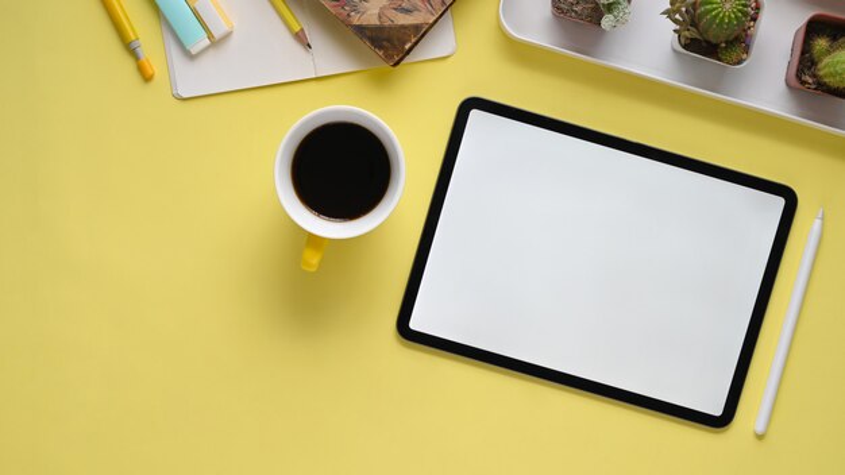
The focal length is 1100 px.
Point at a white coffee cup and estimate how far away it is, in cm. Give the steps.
Location: (307, 213)
Edge pixels: (308, 270), (358, 108)
Size in the image = √((358 − 308)² + (270 − 108)²) = 170 px
Actual size ≈ 11.1 cm
Depth = focal length × actual size ÷ size in the image = 1100 × 11.1 ÷ 170 = 71.8 cm
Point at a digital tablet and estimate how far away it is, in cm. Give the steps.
Location: (595, 263)
Edge pixels: (428, 215), (763, 309)
Size in the image = √((763 − 428)² + (309 − 215)²) = 348 px
Actual size ≈ 24.6 cm
Depth = focal length × actual size ÷ size in the image = 1100 × 24.6 ÷ 348 = 77.8 cm
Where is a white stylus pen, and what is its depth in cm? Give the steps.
Location: (790, 325)
Edge pixels: (757, 433), (822, 209)
Size in the image = √((822 − 757)² + (433 − 209)²) = 233 px
Actual size ≈ 16.8 cm
Depth = focal length × actual size ÷ size in the image = 1100 × 16.8 ÷ 233 = 79.3 cm
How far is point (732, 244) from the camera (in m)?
0.78
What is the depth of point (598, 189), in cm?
77.4
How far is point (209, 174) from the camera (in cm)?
77.6
